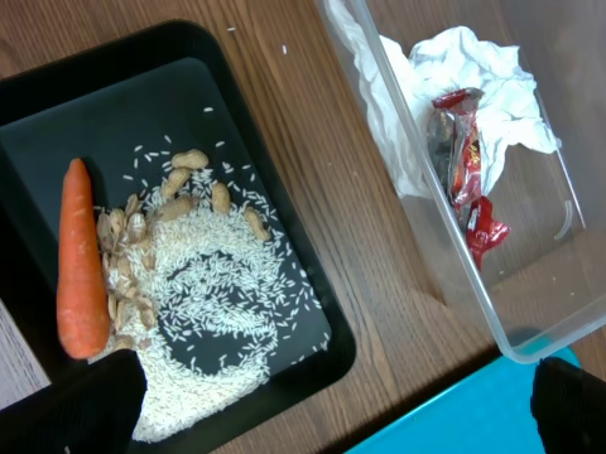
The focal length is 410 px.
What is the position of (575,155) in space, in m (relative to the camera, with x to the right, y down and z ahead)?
(0.247, -0.065, 0.350)

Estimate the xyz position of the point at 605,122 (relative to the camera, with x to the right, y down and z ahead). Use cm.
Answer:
(24.6, -8.5, 31.0)

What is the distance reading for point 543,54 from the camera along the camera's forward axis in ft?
1.10

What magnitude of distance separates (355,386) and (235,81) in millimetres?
259

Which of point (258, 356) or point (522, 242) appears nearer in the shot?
point (258, 356)

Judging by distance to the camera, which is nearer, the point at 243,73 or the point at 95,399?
the point at 95,399

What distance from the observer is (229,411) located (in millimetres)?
321

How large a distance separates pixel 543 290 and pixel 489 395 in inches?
4.34

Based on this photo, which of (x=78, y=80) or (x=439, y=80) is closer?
(x=78, y=80)

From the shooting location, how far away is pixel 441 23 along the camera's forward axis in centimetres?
33.5

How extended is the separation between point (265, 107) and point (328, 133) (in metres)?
0.05

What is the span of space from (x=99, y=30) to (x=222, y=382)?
271mm

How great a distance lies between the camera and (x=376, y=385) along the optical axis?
1.132 feet

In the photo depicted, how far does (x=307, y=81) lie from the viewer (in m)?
0.32

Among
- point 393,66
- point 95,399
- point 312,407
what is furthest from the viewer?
point 312,407

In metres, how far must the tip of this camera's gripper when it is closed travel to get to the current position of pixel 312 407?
0.27

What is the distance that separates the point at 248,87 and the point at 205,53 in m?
0.04

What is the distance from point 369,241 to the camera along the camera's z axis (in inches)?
13.29

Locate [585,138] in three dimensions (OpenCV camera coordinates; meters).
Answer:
(0.245, -0.078, 0.333)

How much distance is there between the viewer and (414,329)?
0.35 m

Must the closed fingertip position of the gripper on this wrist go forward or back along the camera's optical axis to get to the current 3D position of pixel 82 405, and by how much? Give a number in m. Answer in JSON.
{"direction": "back", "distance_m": 0.018}

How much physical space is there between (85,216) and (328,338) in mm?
199

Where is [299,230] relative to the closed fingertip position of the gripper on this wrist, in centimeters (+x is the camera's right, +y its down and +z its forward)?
(-0.9, -3.2, 22.3)

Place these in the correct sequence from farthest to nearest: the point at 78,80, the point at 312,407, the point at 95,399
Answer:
the point at 312,407 > the point at 78,80 > the point at 95,399

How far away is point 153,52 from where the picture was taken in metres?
0.29

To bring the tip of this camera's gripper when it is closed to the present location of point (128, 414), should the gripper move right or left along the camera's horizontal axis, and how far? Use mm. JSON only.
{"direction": "left", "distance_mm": 46}

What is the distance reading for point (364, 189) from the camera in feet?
1.10
